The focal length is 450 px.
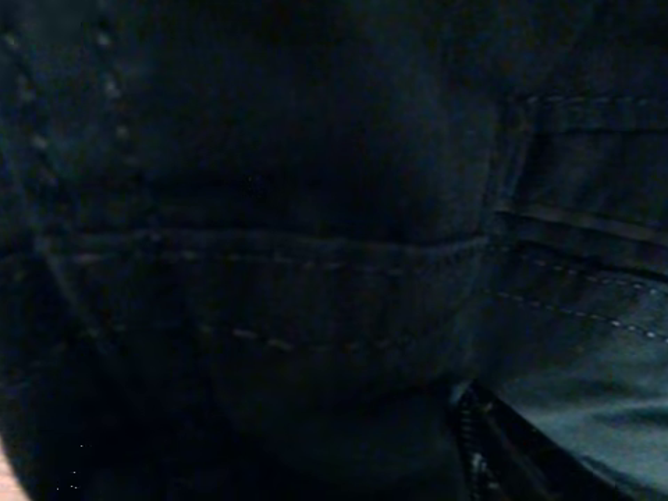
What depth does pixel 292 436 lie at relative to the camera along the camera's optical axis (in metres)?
0.094

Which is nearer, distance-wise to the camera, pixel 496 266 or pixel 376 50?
pixel 376 50

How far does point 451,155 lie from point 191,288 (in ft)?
0.179

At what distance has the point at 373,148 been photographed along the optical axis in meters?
0.080

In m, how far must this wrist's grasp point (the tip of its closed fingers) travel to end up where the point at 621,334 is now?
0.067

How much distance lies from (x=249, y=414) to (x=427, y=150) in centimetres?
6.2

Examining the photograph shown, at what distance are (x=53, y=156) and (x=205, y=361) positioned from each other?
0.147 feet

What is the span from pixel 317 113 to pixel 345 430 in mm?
64

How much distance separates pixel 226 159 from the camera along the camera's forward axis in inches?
3.05

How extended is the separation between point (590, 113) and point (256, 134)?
0.064 m

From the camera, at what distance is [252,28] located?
0.069 meters

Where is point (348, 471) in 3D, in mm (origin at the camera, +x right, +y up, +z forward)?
(3, -48, 97)

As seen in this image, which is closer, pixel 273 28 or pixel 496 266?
pixel 273 28

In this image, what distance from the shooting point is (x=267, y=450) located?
0.094m

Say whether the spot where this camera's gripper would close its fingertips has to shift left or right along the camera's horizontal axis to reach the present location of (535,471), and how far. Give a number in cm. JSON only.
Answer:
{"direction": "right", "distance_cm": 2.7}

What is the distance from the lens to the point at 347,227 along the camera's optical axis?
0.085 m

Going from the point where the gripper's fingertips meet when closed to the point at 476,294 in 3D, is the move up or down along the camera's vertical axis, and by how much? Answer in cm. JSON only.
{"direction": "up", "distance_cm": 2.4}

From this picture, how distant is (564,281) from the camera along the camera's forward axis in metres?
0.099

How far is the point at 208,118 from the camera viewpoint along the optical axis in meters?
0.074

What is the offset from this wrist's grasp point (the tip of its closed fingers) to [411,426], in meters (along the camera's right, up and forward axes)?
(0.014, -0.004, 0.003)

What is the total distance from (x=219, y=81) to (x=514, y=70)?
0.052 meters

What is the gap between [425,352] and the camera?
95 mm

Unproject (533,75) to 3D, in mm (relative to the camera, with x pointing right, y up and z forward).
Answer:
(37, 32, 82)

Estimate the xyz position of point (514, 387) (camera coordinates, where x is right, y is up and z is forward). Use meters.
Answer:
(0.043, -0.033, 0.105)
